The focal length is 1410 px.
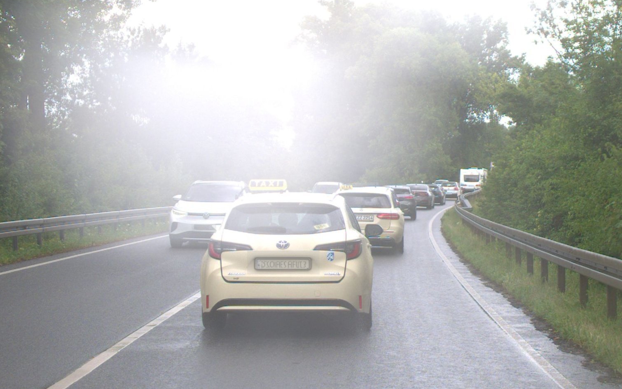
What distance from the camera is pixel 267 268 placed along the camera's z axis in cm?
1352

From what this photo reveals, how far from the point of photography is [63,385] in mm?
10636

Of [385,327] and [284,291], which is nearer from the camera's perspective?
[284,291]

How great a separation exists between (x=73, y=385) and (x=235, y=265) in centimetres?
316

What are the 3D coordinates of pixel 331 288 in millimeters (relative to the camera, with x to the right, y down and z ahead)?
(193, 891, 13411)

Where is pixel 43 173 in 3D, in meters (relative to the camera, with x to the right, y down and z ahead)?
(-7.78, -0.60, 41.28)

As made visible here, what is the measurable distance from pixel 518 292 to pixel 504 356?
22.8 ft

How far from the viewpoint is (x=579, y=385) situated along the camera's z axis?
425 inches

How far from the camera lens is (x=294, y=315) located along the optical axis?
44.0 feet

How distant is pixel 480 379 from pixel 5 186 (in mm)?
24970

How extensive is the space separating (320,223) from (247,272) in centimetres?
116

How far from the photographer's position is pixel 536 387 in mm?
10731

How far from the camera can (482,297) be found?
19.3 m

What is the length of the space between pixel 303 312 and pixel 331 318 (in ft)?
1.08

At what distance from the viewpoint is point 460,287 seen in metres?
21.1

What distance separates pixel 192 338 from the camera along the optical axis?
13971mm

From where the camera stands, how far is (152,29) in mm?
73925

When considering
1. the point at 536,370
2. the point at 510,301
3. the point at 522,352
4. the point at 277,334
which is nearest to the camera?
the point at 536,370

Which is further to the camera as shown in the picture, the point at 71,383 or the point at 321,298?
the point at 321,298

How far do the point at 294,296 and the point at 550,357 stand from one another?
2507 mm

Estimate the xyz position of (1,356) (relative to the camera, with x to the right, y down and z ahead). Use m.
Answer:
(-2.70, 1.41, 12.39)

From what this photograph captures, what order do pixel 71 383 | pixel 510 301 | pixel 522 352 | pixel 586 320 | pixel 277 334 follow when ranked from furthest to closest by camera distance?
1. pixel 510 301
2. pixel 586 320
3. pixel 277 334
4. pixel 522 352
5. pixel 71 383

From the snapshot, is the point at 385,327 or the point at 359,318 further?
the point at 385,327
